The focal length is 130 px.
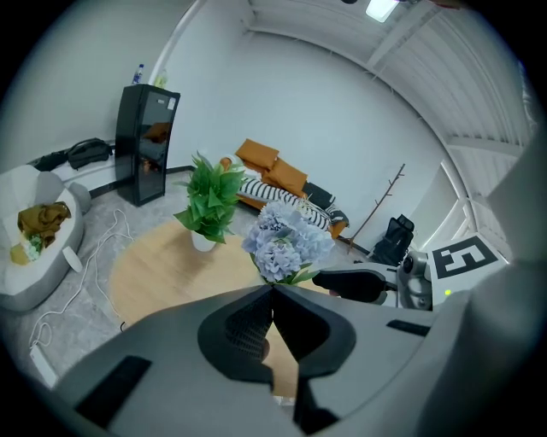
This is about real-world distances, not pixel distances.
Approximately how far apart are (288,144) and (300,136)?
20.8 cm

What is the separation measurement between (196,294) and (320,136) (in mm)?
2136

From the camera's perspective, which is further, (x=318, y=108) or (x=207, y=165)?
(x=318, y=108)

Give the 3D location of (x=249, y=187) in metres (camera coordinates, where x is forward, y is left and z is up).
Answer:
(1.464, 0.274, 0.374)

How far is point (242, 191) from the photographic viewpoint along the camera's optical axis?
1460mm

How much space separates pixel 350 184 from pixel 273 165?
4.059ft

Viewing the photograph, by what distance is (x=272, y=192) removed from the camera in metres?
1.541

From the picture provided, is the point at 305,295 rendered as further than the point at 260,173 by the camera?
No

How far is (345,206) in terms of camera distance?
6.465 ft

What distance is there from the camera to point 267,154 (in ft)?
5.512

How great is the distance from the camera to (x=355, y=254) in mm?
2045

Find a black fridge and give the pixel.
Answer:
(144, 141)

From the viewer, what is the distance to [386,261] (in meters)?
1.310

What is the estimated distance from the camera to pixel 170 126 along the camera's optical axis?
2.769 ft

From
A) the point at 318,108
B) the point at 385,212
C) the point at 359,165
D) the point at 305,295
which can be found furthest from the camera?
the point at 385,212

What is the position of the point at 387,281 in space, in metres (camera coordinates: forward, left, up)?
(0.108, -0.129, -0.070)

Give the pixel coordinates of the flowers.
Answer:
(286, 242)

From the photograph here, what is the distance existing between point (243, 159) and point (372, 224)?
2.405m

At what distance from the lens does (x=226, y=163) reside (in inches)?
55.45
